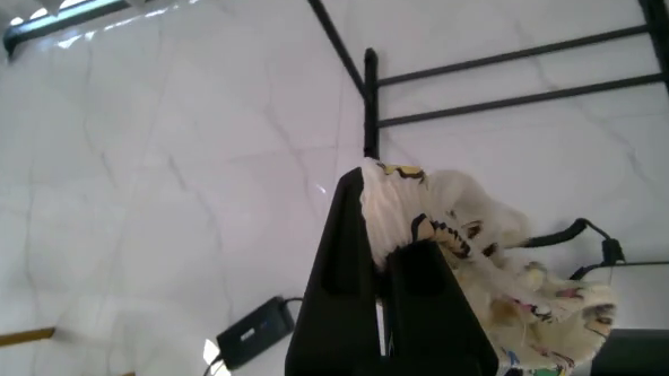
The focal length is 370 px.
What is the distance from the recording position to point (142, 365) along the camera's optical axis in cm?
107.4

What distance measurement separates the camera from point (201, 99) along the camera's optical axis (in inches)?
55.02

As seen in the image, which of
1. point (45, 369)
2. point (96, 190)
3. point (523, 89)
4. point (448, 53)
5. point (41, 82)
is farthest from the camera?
point (41, 82)

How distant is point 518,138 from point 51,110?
2.04m

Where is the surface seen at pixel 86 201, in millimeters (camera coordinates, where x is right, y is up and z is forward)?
(-974, -54, 1432)

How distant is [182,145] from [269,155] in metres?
0.39

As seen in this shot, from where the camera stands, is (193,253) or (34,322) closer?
(193,253)

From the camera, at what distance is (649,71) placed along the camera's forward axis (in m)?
0.85

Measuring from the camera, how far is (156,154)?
138.1cm

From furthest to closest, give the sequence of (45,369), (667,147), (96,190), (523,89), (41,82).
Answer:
(41,82), (96,190), (45,369), (523,89), (667,147)

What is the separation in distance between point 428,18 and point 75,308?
152.8cm

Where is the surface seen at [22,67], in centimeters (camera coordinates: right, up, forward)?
(-173.3, 67.1, 202.6)

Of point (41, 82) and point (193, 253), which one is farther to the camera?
point (41, 82)

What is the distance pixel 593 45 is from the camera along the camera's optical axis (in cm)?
92.6

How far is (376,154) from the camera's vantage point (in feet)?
3.35

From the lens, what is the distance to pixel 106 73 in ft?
5.58

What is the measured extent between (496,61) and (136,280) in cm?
129.3

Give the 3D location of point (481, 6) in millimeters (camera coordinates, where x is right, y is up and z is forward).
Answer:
(444, 547, 1093)

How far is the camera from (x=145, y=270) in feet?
3.93

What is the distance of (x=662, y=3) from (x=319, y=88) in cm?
90.9

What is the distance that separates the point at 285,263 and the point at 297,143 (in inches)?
14.81

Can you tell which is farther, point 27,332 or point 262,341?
point 27,332

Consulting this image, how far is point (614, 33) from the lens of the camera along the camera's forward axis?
0.91 metres
